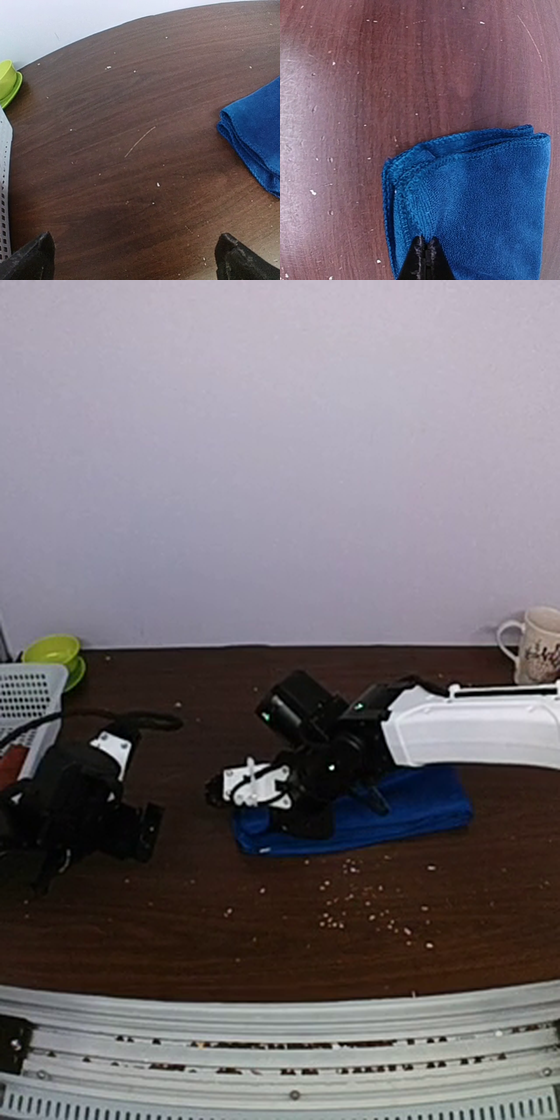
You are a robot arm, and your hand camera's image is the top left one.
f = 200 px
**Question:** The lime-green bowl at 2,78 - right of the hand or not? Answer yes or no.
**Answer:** No.

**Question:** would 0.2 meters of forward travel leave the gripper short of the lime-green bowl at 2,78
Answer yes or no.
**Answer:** Yes.

